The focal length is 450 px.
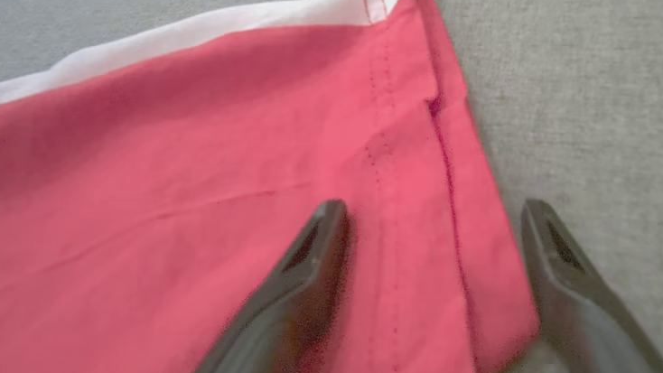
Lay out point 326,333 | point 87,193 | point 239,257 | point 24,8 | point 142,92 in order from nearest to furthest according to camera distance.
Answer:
1. point 326,333
2. point 239,257
3. point 87,193
4. point 142,92
5. point 24,8

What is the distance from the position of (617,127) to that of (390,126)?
0.194 feet

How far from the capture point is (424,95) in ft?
0.388

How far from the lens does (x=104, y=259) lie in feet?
0.446

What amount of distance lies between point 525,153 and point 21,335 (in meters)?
0.139

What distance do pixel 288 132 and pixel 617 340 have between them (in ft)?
0.314

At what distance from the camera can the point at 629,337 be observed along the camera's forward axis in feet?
0.210

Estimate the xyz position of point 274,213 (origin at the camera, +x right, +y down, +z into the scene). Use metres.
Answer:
(-0.014, 0.007, 0.123)

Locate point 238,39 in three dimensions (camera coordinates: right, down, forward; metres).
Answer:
(-0.030, -0.050, 0.158)

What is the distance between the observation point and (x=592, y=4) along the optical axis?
129mm

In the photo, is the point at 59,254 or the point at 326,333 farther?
the point at 59,254

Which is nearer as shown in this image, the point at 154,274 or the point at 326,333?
the point at 326,333

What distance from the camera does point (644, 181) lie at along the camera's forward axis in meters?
0.093

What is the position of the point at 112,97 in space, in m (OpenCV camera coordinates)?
(-0.072, -0.030, 0.166)

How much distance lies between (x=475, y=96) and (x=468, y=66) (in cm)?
1.2

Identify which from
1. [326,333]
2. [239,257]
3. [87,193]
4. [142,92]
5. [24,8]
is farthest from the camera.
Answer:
[24,8]

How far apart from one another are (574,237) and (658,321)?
0.077ft

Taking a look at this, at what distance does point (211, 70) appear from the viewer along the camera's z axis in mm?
161

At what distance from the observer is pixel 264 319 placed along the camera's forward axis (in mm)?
84

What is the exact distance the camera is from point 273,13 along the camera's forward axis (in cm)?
16.3

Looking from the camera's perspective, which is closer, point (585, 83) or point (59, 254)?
point (585, 83)

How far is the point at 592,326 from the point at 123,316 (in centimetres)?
10.9

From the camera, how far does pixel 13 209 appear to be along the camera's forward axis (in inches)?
5.84
